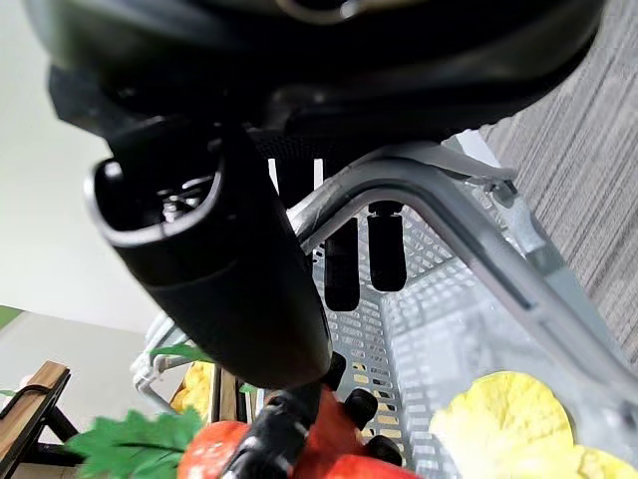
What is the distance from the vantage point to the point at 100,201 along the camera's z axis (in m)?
0.06

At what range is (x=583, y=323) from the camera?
3.55 inches

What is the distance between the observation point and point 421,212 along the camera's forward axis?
8.1 centimetres

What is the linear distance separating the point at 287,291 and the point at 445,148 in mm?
56

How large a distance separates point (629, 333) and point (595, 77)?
0.62m

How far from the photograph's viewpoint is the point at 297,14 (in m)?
0.04

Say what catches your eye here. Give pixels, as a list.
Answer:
- yellow vegetable (497, 424)

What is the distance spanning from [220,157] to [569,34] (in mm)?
65

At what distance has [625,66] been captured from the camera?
673mm

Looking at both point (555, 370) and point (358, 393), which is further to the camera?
point (555, 370)

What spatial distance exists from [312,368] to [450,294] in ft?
0.99

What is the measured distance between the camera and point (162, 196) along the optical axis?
0.06 meters

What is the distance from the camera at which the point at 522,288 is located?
92 mm

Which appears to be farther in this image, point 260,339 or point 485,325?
point 485,325

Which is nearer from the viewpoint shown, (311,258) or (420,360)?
(311,258)

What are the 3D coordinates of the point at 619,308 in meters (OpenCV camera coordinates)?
(0.588, 0.117, 0.582)

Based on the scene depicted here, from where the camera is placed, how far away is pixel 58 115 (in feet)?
0.20

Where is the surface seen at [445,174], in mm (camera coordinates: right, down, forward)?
(33, -20, 79)
